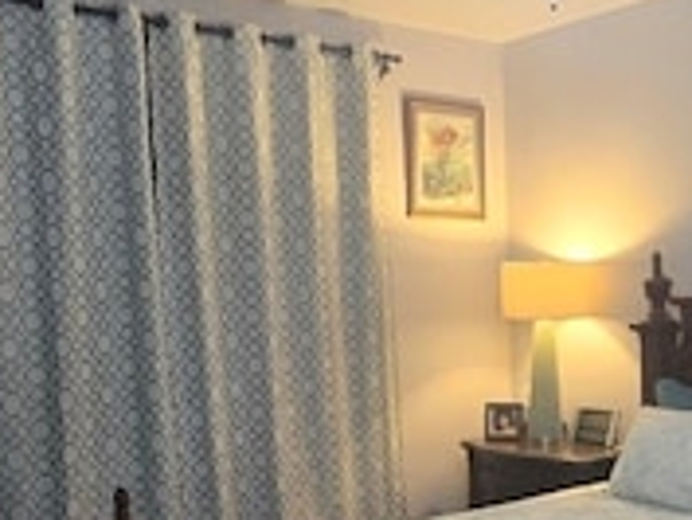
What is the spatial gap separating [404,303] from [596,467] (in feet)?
3.67

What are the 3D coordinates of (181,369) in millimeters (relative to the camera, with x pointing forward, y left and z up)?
(3882, 537, -393)

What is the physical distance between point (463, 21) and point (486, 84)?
364 millimetres

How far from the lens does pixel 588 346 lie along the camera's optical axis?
4230mm

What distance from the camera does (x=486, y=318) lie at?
4.61m

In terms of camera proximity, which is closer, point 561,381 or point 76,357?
point 76,357

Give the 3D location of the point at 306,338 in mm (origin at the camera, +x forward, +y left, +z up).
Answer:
(4111, 121, -303)

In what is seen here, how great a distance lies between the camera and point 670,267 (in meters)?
3.87

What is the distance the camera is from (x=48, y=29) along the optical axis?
3708mm

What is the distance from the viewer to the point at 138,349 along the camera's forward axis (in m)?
3.80

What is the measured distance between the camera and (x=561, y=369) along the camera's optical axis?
4.33 m

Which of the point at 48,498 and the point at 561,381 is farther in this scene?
the point at 561,381

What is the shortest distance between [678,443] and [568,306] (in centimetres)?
102

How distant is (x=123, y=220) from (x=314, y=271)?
0.70m

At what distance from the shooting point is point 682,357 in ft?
11.9

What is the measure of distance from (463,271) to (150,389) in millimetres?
1432

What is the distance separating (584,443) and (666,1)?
1680 millimetres

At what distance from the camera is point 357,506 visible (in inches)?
164

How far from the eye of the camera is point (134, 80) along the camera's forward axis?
3.81 meters

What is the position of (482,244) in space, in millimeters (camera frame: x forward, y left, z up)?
(4601, -606, 63)

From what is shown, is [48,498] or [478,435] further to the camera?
[478,435]
